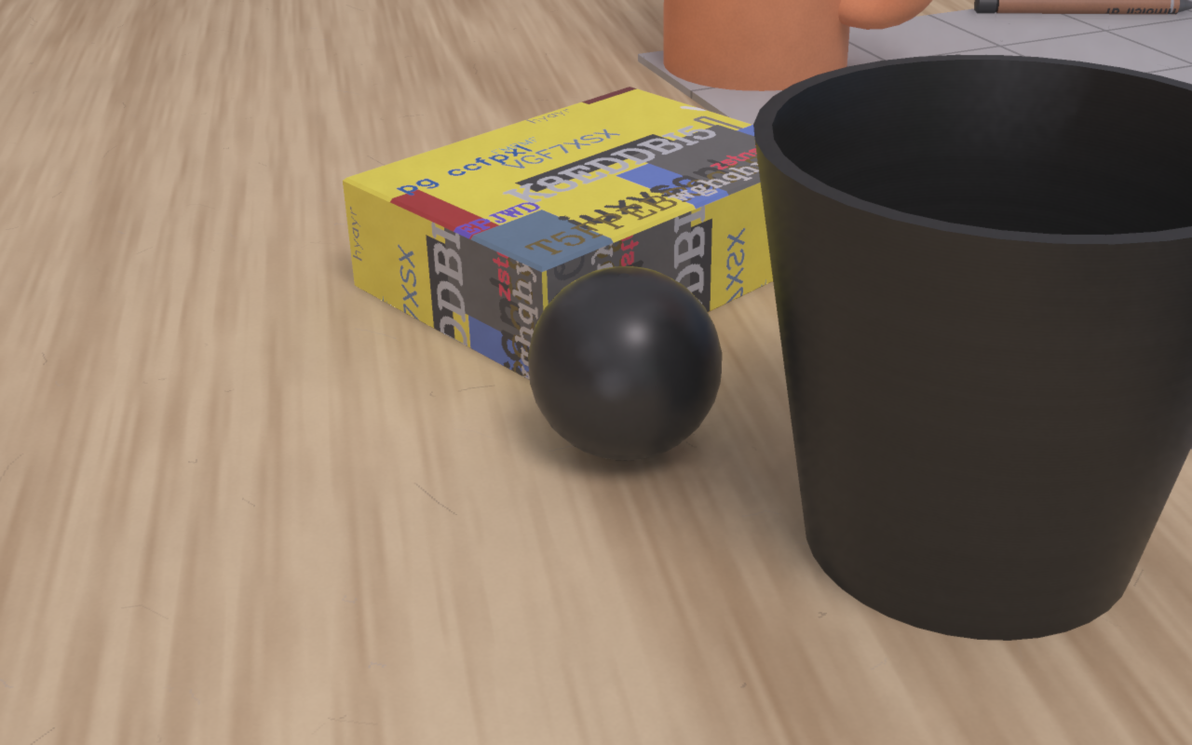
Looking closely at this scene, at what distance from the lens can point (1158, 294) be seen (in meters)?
0.187

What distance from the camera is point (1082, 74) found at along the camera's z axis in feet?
0.807

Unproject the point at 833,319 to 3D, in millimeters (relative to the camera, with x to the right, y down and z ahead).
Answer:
(36, -8, 208)

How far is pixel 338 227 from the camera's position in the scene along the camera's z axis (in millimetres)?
384

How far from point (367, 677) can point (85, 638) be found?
51mm

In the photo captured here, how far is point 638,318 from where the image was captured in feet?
0.844

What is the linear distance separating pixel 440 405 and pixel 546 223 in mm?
48

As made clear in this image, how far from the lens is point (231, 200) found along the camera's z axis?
1.321 feet

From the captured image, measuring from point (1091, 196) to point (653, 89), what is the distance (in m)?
0.252

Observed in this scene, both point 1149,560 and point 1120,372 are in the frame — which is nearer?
point 1120,372

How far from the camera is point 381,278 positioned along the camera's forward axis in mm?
339

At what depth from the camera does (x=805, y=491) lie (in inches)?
9.55

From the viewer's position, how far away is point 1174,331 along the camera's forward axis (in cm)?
19.2

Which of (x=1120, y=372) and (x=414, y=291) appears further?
(x=414, y=291)

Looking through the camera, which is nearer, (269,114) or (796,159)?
(796,159)

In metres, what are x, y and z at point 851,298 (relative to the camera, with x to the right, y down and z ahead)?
(0.037, -0.011, 0.202)

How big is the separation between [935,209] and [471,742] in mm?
130
